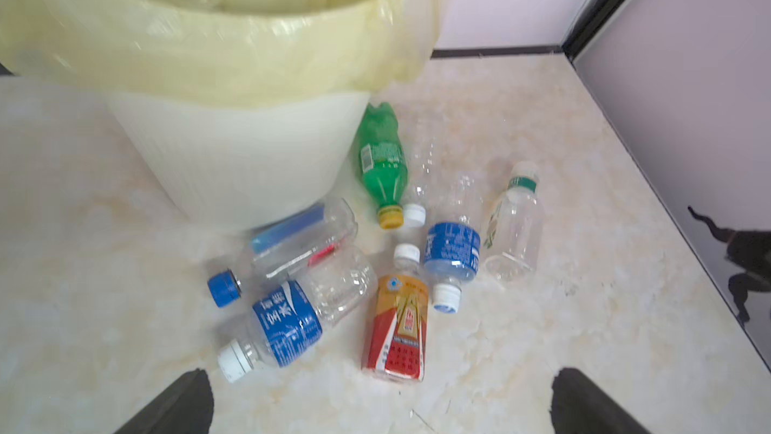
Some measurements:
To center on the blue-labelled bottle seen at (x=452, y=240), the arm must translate right.
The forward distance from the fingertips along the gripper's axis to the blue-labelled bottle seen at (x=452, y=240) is 0.29m.
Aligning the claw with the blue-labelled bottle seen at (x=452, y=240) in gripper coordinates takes 0.09m to the right and 0.15m down.
